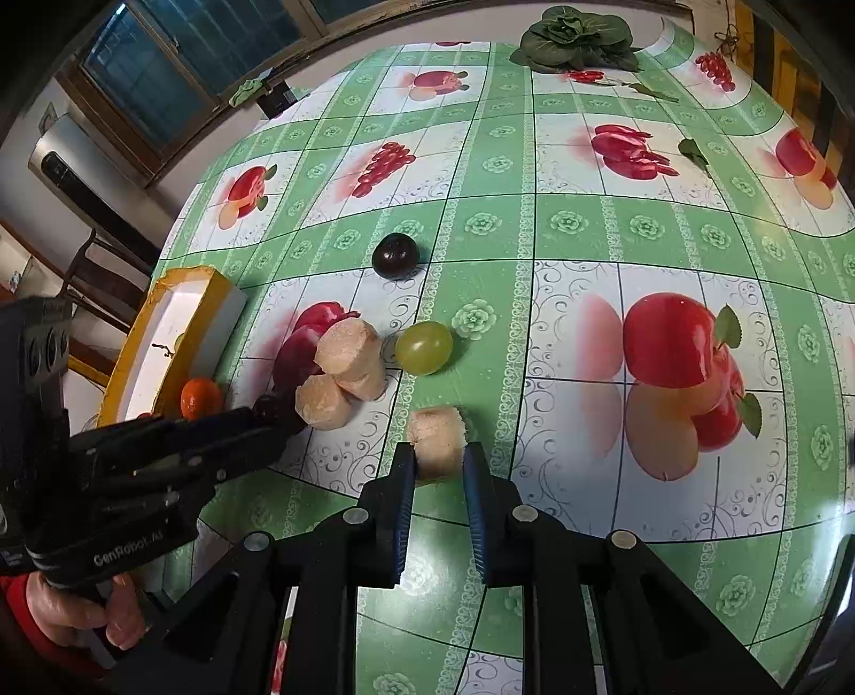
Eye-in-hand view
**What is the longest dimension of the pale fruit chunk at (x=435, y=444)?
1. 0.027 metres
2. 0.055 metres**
1

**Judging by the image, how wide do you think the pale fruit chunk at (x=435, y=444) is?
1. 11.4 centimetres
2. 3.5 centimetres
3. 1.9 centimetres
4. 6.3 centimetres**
3

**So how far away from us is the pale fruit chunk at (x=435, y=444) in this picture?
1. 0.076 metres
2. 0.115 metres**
2

